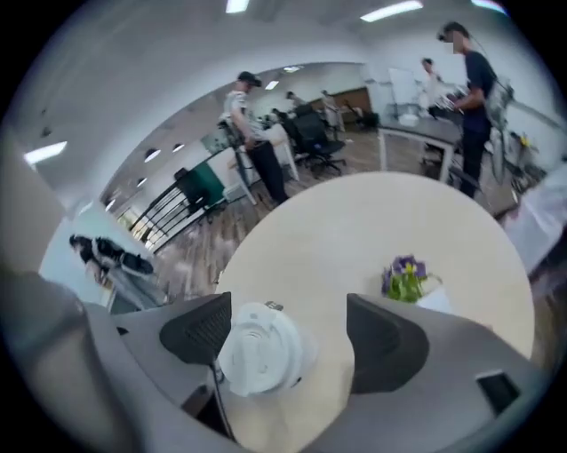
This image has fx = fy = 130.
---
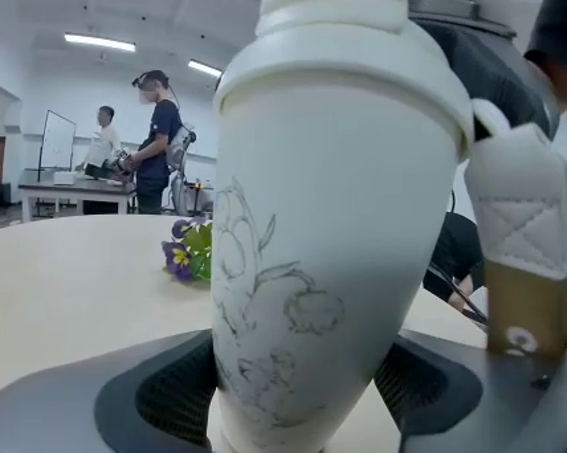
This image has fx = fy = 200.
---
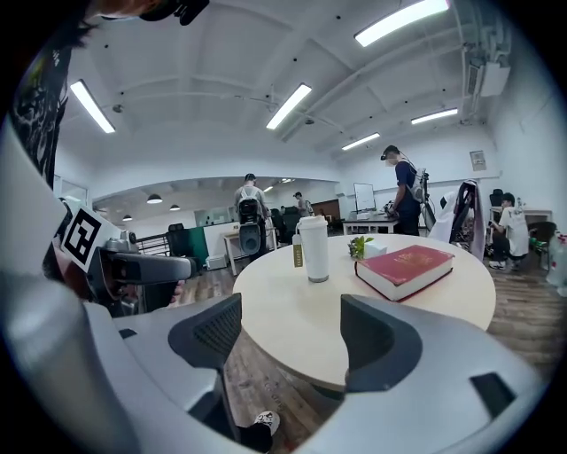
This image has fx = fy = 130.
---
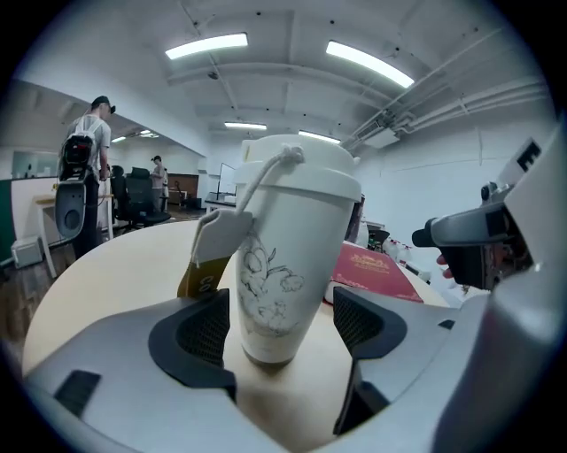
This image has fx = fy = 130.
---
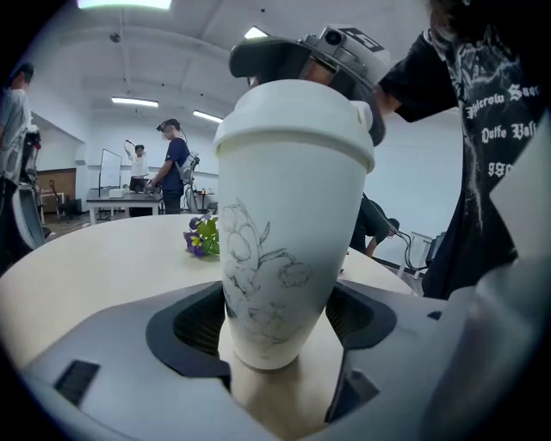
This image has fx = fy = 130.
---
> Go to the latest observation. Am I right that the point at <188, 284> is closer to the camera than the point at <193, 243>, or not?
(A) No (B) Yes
(B)
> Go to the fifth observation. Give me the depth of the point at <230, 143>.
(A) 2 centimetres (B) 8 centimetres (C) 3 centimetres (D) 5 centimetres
(B)
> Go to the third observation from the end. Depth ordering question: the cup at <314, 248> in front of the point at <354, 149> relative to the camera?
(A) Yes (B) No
(A)
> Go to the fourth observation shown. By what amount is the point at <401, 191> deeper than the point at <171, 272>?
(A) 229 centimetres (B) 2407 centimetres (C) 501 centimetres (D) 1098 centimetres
(A)
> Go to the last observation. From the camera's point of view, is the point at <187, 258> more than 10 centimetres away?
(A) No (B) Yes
(B)
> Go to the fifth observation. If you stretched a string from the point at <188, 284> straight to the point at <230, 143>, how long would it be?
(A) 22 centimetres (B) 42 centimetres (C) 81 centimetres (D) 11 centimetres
(A)
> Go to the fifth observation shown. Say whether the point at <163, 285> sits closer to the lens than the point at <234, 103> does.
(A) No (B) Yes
(B)
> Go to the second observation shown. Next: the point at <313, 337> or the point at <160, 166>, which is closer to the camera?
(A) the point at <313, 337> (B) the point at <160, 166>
(A)
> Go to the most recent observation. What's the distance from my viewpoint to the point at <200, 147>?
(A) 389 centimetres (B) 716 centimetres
(A)
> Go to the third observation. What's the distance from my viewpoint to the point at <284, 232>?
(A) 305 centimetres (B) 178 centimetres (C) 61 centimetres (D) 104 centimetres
(A)
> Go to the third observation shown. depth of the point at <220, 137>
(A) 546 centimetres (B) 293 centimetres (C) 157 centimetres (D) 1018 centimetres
(B)
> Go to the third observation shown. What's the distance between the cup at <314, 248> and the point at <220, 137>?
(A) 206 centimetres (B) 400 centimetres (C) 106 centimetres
(B)
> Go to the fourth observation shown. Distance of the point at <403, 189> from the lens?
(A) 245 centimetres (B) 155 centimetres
(A)
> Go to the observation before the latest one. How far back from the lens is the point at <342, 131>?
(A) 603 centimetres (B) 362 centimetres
(B)
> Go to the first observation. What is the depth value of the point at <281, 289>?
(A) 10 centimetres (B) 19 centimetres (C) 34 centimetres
(C)
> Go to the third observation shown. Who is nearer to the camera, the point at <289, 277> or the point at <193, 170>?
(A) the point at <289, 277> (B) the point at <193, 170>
(A)
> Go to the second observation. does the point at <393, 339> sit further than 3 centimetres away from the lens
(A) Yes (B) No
(A)
